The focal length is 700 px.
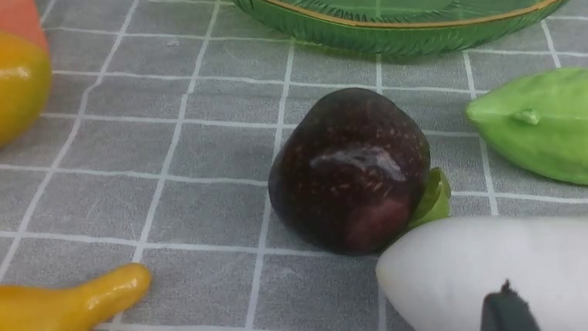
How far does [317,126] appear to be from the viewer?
0.255 metres

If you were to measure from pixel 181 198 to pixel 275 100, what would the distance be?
79 millimetres

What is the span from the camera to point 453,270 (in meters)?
0.212

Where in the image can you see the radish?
(576,255)

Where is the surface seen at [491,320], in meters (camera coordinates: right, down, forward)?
(0.029, 0.022, 0.101)

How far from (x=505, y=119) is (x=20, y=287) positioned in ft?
0.636

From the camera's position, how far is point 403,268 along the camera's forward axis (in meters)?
0.223

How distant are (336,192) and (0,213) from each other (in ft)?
0.475

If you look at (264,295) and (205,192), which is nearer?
(264,295)

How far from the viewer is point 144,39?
39.2cm

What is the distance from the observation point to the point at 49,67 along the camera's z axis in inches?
12.07

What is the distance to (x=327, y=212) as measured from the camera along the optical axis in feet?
0.805

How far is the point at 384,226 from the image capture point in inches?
9.65

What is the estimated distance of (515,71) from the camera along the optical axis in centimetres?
36.9

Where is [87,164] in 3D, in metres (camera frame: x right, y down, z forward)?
(-0.092, 0.000, 0.315)

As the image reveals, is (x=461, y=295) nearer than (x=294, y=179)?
Yes

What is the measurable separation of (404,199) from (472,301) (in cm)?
4.9

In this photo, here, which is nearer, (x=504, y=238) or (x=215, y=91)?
(x=504, y=238)
